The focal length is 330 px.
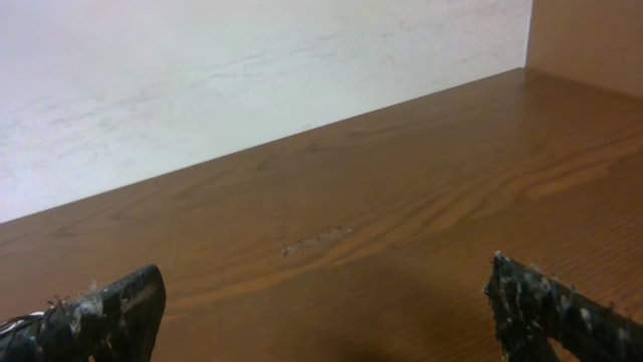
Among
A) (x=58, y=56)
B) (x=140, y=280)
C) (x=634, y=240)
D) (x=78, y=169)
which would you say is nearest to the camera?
(x=140, y=280)

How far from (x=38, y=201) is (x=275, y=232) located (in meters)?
0.477

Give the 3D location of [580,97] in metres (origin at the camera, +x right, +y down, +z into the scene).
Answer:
(0.399, -0.126, 0.492)

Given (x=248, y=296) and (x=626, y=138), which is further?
(x=626, y=138)

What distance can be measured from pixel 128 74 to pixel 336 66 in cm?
33.0

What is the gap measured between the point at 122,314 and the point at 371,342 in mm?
213

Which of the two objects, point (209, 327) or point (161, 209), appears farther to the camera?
point (161, 209)

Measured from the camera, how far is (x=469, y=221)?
1.079 ft

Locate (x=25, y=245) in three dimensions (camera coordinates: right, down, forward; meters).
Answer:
(-0.436, 0.099, 0.480)

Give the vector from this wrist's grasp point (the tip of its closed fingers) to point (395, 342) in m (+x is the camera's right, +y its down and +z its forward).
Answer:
(0.058, 0.088, 0.149)

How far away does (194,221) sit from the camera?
0.436 meters

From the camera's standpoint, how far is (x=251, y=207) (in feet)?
1.433

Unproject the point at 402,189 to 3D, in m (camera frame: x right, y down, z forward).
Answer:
(0.102, 0.012, 0.398)

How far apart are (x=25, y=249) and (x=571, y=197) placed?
704 millimetres

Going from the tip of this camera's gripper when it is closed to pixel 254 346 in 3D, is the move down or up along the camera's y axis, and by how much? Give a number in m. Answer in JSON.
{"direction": "down", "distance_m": 0.102}

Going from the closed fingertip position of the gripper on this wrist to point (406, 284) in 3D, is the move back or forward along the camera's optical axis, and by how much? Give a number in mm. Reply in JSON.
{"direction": "forward", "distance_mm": 190}

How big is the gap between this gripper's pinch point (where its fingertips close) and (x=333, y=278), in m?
0.221

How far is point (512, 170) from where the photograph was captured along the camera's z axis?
1.251 ft

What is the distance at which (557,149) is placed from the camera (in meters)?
0.398

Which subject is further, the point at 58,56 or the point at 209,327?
the point at 58,56

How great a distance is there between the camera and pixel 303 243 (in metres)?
0.356

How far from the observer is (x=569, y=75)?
1.772ft

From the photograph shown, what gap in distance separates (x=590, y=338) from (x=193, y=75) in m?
0.557

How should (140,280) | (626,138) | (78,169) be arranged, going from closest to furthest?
1. (140,280)
2. (626,138)
3. (78,169)

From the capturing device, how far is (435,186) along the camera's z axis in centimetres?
38.9

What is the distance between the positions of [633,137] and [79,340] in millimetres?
536

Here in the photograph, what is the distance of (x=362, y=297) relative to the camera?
284 mm
